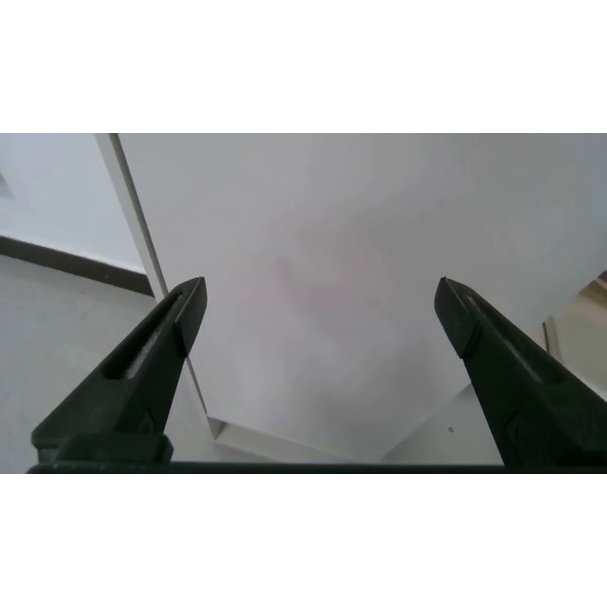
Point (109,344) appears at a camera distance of 64.6cm.
